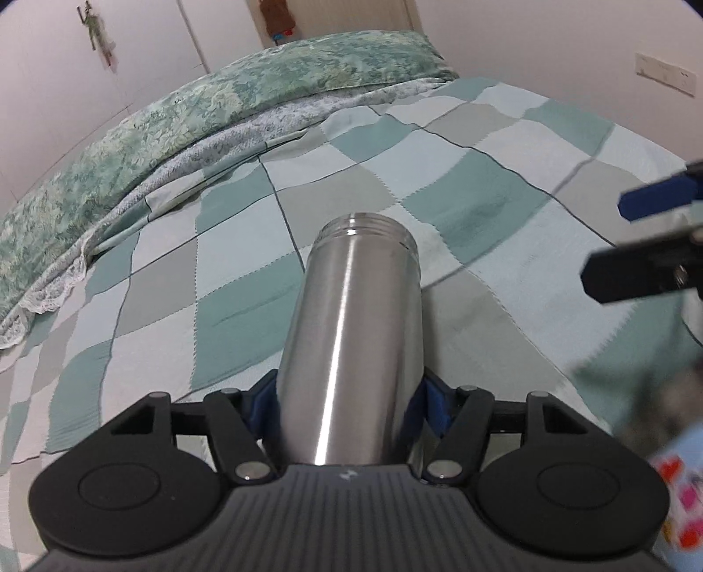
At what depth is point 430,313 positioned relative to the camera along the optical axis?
19.1 centimetres

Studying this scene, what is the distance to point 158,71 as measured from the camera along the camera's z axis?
109.2 centimetres

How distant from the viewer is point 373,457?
0.09 m

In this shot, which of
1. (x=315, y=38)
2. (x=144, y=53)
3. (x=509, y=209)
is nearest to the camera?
(x=509, y=209)

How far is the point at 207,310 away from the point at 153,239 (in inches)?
7.71

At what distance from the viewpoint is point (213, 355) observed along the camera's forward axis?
21.2cm

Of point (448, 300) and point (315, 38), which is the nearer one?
point (448, 300)

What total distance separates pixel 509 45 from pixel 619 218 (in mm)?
1524

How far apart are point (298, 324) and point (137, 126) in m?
0.56

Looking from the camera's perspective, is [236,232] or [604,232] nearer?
[604,232]

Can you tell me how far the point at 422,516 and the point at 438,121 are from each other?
416mm

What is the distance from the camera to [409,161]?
0.32m

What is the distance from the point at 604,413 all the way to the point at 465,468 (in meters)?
0.11

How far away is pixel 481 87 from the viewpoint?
1.311 ft

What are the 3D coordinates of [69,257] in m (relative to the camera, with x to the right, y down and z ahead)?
(-0.471, -0.060, 0.396)

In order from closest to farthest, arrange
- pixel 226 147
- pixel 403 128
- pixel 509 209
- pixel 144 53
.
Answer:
1. pixel 509 209
2. pixel 403 128
3. pixel 226 147
4. pixel 144 53

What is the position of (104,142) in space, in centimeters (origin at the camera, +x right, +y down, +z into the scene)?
(-47.1, -28.7, 44.6)

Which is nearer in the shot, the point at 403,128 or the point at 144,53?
the point at 403,128

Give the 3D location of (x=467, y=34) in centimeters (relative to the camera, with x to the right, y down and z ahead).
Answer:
(60.5, -134.5, 124.2)

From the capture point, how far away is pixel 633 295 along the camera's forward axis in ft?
0.26

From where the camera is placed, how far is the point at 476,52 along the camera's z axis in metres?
1.28

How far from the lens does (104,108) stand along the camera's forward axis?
41.77 inches

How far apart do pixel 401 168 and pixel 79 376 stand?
38.3 centimetres
